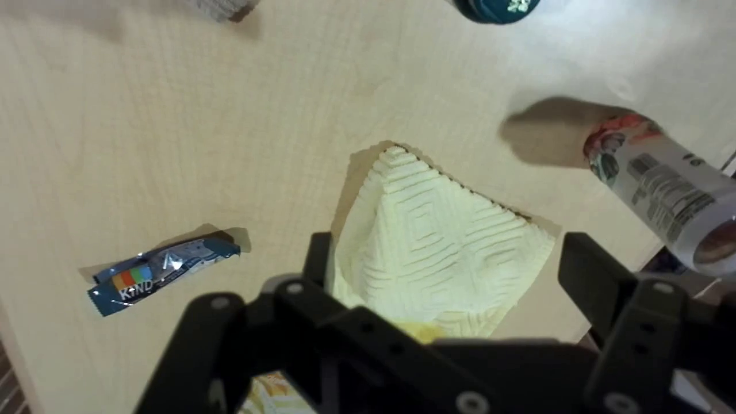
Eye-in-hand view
* **length estimate for the snack bar near (164, 270) (m):** 0.149
* **the snack bar near (164, 270) real width (m):** 0.040
* **the snack bar near (164, 270) depth value (m):** 0.438
